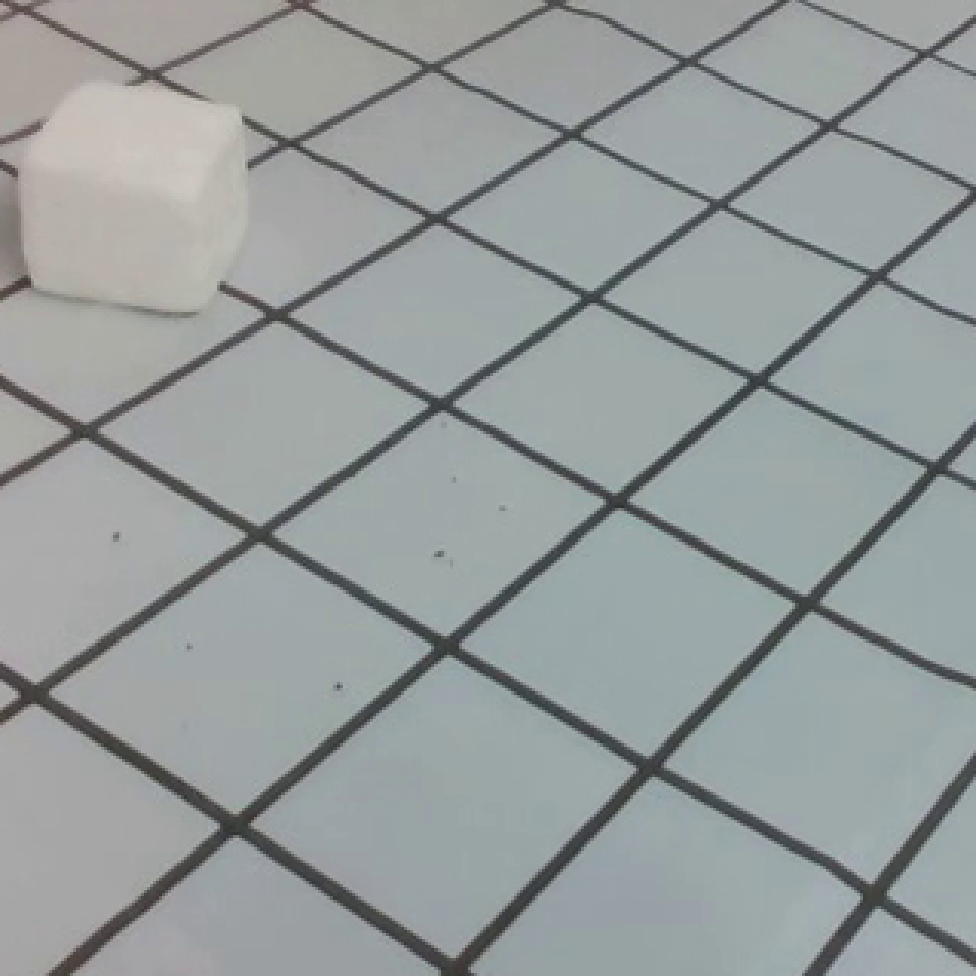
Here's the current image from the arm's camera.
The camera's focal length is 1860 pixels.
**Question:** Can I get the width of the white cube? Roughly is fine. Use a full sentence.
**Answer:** To grasp the white cube, the gripper must open about 4 cm.

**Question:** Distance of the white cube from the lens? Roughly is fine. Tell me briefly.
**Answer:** The camera depth at the white cube is 35 cm.

